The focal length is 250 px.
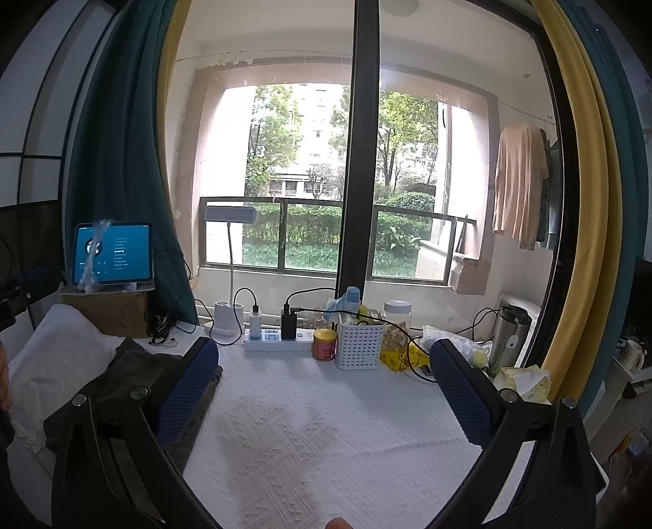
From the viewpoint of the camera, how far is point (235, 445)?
27.6 cm

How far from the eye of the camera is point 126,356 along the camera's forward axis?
1.234 ft

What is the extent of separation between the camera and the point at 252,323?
566 mm

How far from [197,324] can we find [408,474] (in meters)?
0.636

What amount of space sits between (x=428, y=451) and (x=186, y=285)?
0.683 meters

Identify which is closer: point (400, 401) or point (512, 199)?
point (400, 401)

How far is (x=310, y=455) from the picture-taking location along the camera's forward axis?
0.278 meters

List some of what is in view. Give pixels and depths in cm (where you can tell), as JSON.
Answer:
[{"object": "steel flask", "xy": [509, 339], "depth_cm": 37.7}, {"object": "dark garment", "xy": [122, 387], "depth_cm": 31.6}, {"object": "white perforated basket", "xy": [359, 346], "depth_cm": 48.9}, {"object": "can", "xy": [325, 344], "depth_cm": 52.5}, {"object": "power strip", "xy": [276, 344], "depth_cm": 55.6}, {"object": "white pillow", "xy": [57, 357]}]

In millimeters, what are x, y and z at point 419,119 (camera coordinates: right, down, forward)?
(607, -942, 1289)

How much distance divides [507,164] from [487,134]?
1.062 ft

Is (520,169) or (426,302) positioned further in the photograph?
(426,302)

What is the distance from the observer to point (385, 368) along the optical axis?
1.656 feet

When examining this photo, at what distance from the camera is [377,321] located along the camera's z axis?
49.7cm

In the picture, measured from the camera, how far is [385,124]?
1.301 m

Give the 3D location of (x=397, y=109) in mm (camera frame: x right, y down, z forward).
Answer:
(459, -982, 1269)

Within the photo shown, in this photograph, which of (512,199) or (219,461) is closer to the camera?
(219,461)

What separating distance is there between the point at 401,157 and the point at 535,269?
5.028ft

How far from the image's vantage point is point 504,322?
15.52 inches
